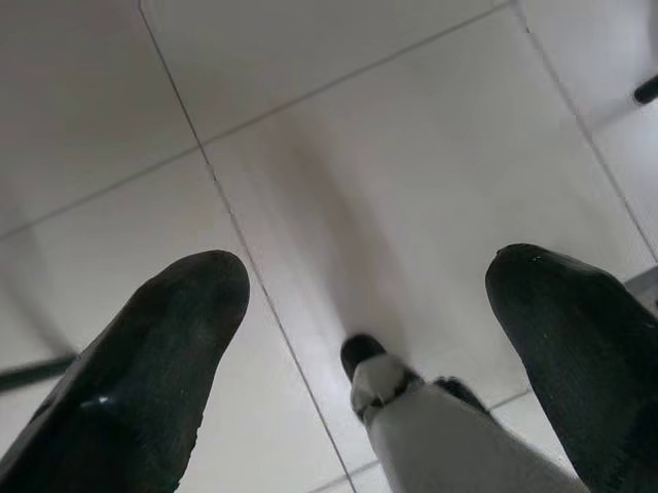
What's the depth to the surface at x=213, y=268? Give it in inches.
Maybe 3.4 inches.

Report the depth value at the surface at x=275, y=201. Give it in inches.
Roughly 26.3 inches.

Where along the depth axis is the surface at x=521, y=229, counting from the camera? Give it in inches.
That's 25.7 inches.

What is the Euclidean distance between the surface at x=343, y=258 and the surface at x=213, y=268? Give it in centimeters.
It comes to 56.5 centimeters.

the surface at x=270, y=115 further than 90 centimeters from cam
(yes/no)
no

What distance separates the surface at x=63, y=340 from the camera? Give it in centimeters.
Looks like 65.4 centimeters.

